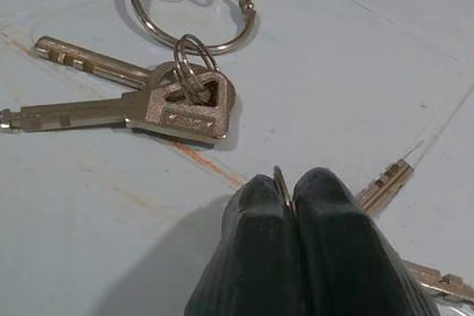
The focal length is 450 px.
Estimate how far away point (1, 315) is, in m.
0.09
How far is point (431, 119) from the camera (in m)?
0.16
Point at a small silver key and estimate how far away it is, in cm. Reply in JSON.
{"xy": [160, 110], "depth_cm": 12.6}
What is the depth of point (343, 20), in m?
0.19
